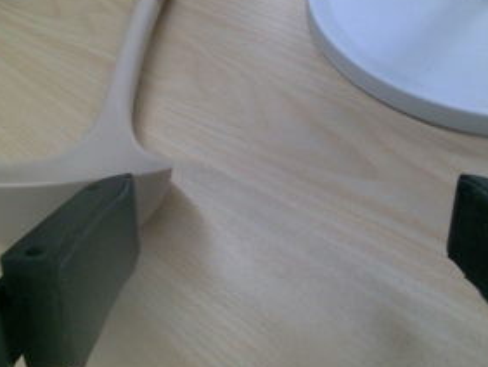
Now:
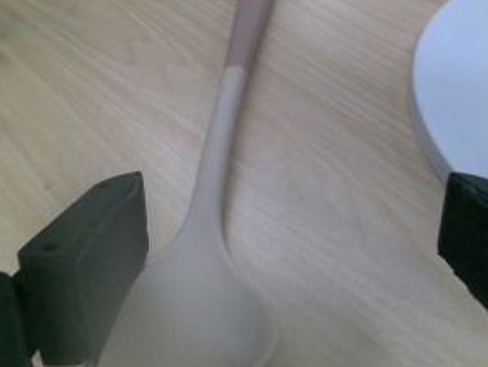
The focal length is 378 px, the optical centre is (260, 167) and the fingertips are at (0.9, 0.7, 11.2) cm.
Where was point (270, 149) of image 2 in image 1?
[181, 65]
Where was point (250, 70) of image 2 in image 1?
[163, 5]
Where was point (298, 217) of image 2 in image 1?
[205, 111]
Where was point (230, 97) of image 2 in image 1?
[141, 21]
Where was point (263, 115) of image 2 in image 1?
[176, 40]
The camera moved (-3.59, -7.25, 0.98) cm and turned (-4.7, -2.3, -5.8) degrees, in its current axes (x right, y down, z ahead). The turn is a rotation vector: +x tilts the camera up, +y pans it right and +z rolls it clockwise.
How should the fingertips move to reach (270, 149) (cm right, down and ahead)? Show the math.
Same point in image 1: (181, 65)
Lens distortion: small
Corrected for the turn = (181, 65) rotated by (4.7, 2.3, 5.8) degrees = (207, 25)
Disparity in y = 25 − 149 = -124 px
Pixels from centre = 25 − 167 = -142 px
Depth = (focal length × move down − pixels from centre × move ahead) ÷ disparity = (378 × (-7.25) − (-142) × 0.98) ÷ (-124) = (-2740.5 − (-139.16)) ÷ (-124) = -2601.34 ÷ (-124) = 21.0 cm
Right of the camera = (x − centre x) × depth ÷ focal length = (270 − 260) × 21.0 ÷ 378 = 0.6 cm
Down from the camera = (y − centre y) × depth ÷ focal length = (149 − 167) × 21.0 ÷ 378 = -1.0 cm
Offset = (right, down, depth) − fingertips = (0.6, -1.0, 21.0) − (0.9, 0.7, 11.2) = (-0.3, -1.7, 9.8) cm
Between the fingers? no
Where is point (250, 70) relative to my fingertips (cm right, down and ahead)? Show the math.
Same point in image 1: (163, 5)
Lens distortion: small
Corrected for the turn = (163, 5) rotated by (4.7, 2.3, 5.8) degrees = (194, -40)
Disparity in y = -40 − 70 = -110 px
Pixels from centre = -40 − 167 = -207 px
Depth = (focal length × move down − pixels from centre × move ahead) ÷ disparity = (378 × (-7.25) − (-207) × 0.98) ÷ (-110) = (-2740.5 − (-202.86)) ÷ (-110) = -2537.64 ÷ (-110) = 23.1 cm
Right of the camera = (x − centre x) × depth ÷ focal length = (250 − 260) × 23.1 ÷ 378 = -0.6 cm
Down from the camera = (y − centre y) × depth ÷ focal length = (70 − 167) × 23.1 ÷ 378 = -5.9 cm
Offset = (right, down, depth) − fingertips = (-0.6, -5.9, 23.1) − (0.9, 0.7, 11.2) = (-1.5, -6.6, 11.9) cm
Between the fingers? no
